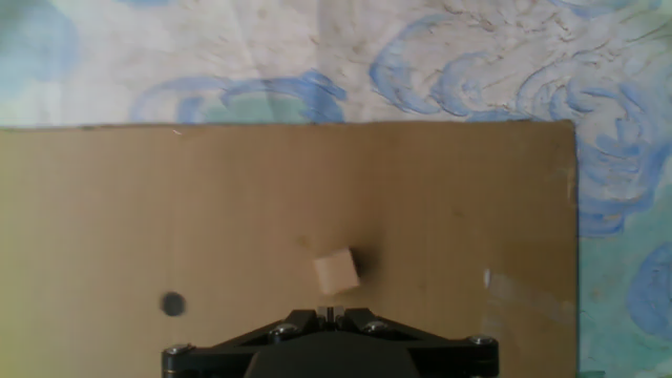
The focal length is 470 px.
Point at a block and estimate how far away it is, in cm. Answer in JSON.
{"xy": [334, 266], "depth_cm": 37.1}
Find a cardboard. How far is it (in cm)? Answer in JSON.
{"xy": [196, 211], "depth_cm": 39.5}
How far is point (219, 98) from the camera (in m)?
0.40
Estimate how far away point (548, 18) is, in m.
0.42
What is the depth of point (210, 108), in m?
0.40
